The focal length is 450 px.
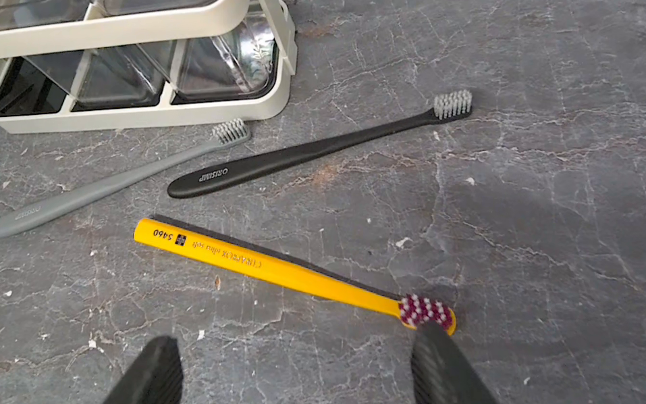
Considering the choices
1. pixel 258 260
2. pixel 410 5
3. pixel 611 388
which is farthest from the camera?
pixel 410 5

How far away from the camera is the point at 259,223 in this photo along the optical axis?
264 mm

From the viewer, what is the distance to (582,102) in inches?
9.96

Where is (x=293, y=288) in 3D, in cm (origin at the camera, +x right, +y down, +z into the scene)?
(-1.7, 3.9, 24.8)

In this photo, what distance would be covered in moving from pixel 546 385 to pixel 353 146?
0.450ft

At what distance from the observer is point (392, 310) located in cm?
23.5

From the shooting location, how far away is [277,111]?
11.15 inches

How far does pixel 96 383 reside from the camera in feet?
0.825

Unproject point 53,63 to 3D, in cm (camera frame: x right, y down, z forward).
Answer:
(-16.5, -7.9, 25.5)

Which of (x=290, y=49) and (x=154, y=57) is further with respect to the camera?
(x=290, y=49)

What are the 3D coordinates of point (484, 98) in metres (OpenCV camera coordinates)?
(0.092, -0.058, 0.264)

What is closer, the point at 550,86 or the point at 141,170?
the point at 550,86

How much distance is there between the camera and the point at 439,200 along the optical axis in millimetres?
250

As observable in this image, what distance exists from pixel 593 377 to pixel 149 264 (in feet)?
0.731

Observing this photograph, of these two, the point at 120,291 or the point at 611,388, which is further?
the point at 120,291

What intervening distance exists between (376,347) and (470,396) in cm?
15.4

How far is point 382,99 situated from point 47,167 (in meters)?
0.236

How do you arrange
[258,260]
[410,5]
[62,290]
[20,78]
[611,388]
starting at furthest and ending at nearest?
[20,78] → [410,5] → [62,290] → [258,260] → [611,388]

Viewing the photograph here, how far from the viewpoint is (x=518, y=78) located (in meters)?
0.264

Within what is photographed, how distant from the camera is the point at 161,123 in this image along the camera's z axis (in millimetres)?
296

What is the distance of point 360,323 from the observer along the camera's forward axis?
0.779 ft

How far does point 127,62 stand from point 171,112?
0.043 m

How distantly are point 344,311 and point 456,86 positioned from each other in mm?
136
